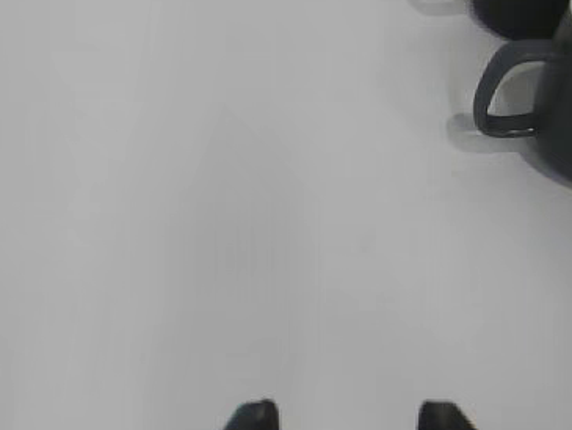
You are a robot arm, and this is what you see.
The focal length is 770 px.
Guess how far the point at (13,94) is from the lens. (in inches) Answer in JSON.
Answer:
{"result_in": 18.8}
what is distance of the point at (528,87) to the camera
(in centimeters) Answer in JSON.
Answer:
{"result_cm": 44.5}
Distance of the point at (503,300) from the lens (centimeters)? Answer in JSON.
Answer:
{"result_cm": 34.3}
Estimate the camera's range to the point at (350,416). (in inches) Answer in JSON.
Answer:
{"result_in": 12.1}
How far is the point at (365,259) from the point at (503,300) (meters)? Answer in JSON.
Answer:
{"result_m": 0.067}
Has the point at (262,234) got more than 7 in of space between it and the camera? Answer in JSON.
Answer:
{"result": true}
